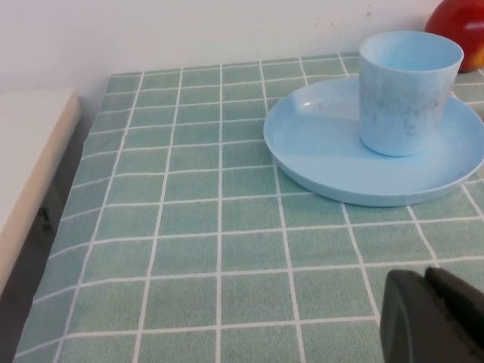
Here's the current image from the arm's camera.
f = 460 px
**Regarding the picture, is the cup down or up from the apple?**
down

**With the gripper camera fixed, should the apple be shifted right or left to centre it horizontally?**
left

